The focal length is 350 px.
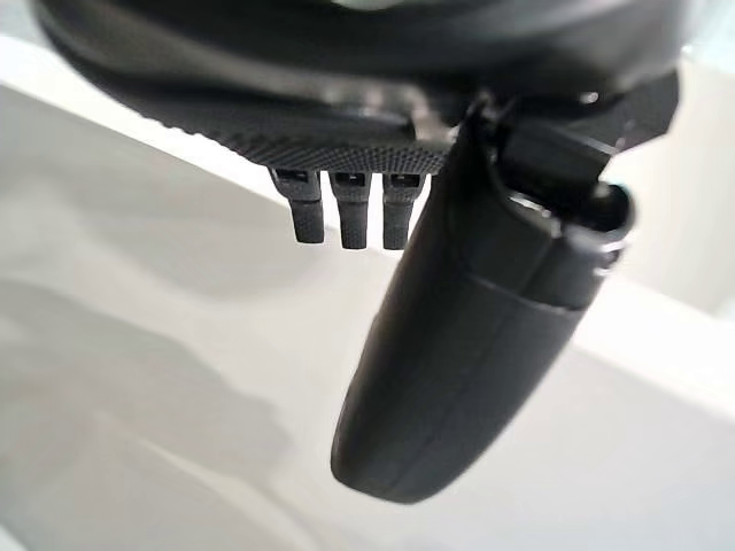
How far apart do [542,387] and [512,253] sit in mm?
311

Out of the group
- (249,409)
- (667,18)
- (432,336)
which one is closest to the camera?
(667,18)

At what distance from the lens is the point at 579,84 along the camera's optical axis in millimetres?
50

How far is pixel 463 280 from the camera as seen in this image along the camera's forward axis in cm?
6.2

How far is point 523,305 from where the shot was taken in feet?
0.201

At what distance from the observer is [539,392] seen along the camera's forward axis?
1.070 feet

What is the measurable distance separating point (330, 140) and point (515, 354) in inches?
2.07

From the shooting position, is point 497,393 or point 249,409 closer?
point 497,393

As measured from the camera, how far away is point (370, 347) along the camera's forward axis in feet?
0.282

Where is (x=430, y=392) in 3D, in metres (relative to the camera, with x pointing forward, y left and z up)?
(0.075, -0.010, -0.022)

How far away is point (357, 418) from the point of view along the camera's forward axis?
0.091 metres

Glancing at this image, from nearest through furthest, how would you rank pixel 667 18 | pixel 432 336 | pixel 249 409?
pixel 667 18 < pixel 432 336 < pixel 249 409

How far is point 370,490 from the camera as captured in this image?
0.097 metres

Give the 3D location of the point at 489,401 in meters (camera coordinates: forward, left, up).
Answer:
(0.074, -0.023, -0.024)

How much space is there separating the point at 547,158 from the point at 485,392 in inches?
1.81

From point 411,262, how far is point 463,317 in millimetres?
16

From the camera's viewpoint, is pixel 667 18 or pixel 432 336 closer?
pixel 667 18

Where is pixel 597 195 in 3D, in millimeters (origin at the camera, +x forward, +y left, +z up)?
(58, -36, 16)

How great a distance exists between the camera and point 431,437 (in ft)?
0.268

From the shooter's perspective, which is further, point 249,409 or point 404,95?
point 249,409

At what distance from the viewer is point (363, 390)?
3.47 inches

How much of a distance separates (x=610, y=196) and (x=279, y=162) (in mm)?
65

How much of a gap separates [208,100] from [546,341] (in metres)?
0.072
